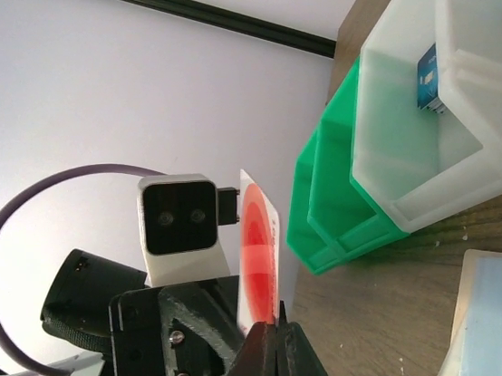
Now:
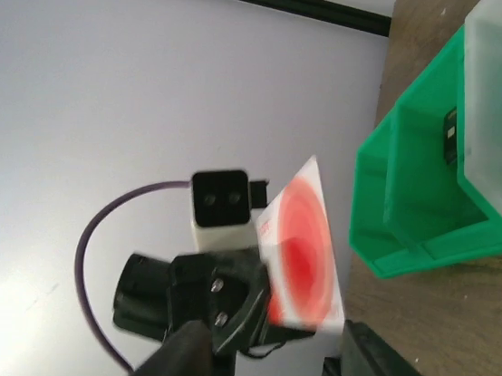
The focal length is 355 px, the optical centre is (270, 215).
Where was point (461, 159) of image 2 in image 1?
[352, 163]
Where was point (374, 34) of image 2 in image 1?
[321, 56]
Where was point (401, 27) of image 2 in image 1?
[343, 50]
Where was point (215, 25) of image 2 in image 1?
[174, 43]
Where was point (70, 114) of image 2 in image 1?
[29, 123]
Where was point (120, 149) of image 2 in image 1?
[79, 157]
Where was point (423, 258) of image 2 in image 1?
[340, 252]
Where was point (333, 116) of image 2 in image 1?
[285, 129]
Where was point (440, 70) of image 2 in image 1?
[349, 89]
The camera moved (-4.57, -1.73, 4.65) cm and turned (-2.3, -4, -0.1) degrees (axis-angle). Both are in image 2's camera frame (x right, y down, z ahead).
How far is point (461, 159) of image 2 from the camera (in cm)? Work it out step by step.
Same point in image 1: (352, 163)
Lens distortion: small
With the camera's turn undone = (352, 163) rotated by (2.3, 4, 0.1) degrees = (379, 147)
Shift in x = 379 - 461 = -82 px
Pixels from centre = 379 - 270 = 109 px
Depth = (focal length * move right - pixels from centre * move ahead) / shift = (355 * (-4.57) - 109 * 4.65) / (-82) = (-1622.35 - 506.85) / (-82) = -2129.2 / (-82) = 26.0 cm
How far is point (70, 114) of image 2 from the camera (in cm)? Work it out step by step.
Same point in image 1: (29, 123)
Lens distortion: small
With the camera's turn undone = (29, 123) rotated by (2.3, 4, 0.1) degrees = (61, 112)
Shift in x = 61 - 70 = -9 px, too small to triangulate
Estimated depth: about 70.7 cm
